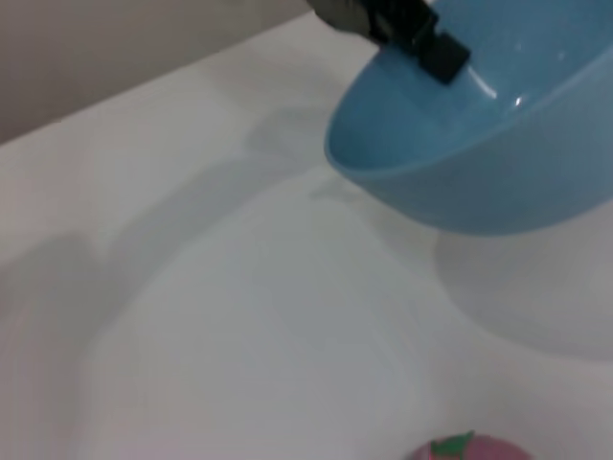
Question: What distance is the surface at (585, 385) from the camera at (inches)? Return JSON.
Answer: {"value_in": 11.0}

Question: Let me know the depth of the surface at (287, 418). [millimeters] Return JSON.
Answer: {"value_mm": 318}

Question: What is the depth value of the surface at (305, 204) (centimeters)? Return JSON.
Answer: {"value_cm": 42.9}

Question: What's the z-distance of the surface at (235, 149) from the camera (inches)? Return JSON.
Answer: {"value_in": 19.6}

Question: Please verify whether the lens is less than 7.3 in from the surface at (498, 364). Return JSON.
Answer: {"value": false}

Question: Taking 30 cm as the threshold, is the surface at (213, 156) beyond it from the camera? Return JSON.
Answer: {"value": true}

